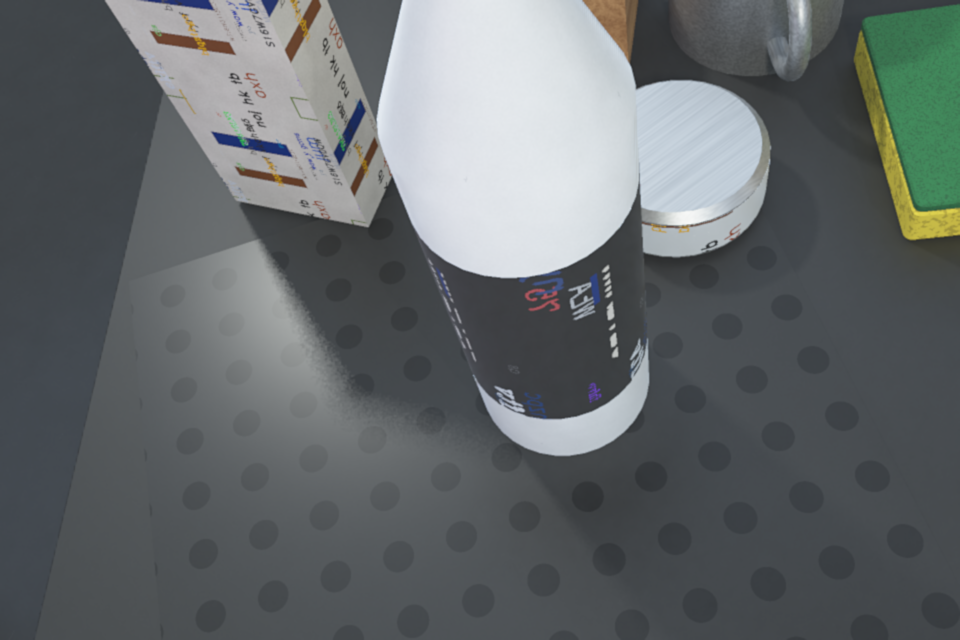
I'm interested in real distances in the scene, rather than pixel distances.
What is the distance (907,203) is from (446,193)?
26.4 centimetres

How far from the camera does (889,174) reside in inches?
18.21

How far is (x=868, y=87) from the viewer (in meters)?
0.48

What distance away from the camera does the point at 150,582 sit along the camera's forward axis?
17.06 inches

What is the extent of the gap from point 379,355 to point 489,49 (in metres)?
0.25

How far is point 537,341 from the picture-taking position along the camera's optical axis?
33.4 cm

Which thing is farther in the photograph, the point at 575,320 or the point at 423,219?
the point at 575,320

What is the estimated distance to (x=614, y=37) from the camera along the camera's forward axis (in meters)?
0.51

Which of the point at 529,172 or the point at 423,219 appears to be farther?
the point at 423,219

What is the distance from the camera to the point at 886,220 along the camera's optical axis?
458mm

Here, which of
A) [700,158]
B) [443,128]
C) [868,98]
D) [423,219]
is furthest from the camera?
[868,98]

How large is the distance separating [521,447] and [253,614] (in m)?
0.14

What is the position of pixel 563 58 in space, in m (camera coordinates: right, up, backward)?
(0.021, 0.066, -0.249)

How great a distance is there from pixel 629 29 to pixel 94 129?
1.61 metres

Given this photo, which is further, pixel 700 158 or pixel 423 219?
pixel 700 158

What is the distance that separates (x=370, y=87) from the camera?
1.821 feet

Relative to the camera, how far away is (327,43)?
42.6cm

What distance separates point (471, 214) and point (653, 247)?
0.20m

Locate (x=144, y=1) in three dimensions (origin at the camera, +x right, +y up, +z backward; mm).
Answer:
(-136, 129, -398)

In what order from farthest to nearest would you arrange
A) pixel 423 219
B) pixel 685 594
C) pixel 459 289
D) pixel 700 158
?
pixel 700 158 → pixel 685 594 → pixel 459 289 → pixel 423 219

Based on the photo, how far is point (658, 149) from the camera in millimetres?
455

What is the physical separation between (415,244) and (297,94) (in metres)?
0.11

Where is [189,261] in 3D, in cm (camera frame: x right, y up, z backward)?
(-15.3, 3.1, -51.7)
